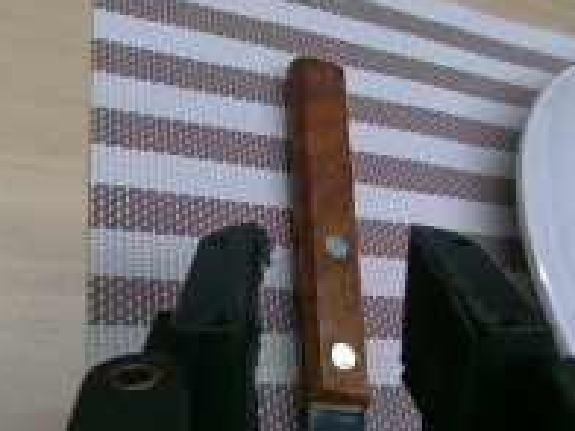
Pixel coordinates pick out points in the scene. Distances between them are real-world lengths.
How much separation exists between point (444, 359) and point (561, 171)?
135 mm

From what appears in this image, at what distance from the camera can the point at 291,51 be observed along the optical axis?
0.194m

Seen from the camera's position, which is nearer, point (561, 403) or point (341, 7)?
point (561, 403)

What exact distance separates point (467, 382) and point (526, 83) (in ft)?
0.614

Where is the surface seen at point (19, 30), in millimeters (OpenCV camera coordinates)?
(-66, -45, 157)

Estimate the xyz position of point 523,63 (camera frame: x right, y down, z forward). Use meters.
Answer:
(0.090, -0.058, 0.245)

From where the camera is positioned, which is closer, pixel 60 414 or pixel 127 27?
pixel 60 414

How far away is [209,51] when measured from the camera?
0.180 meters

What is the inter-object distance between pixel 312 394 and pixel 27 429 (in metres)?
0.055

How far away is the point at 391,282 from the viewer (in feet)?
0.529

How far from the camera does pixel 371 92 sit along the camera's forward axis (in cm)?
19.8

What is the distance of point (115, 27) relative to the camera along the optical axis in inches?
6.70

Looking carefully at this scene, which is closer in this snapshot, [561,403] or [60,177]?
[561,403]

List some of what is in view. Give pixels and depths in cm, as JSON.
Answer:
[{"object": "wooden handle", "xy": [324, 174], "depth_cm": 15.8}]

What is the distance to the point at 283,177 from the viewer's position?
0.166 meters

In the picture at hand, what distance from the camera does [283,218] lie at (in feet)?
0.520

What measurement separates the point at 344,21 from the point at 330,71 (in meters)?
0.041

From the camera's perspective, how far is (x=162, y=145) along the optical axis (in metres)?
0.155
